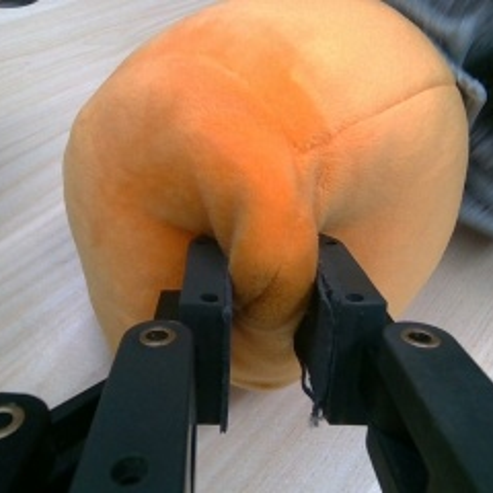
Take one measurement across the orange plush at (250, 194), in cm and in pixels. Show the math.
Physical size: about 10.1 cm
Opposite edges: (66, 194), (461, 194)
Size in the image = 461 - 66 = 395 px
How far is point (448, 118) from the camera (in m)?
0.10
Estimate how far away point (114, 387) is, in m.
0.06
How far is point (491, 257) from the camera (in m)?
0.22
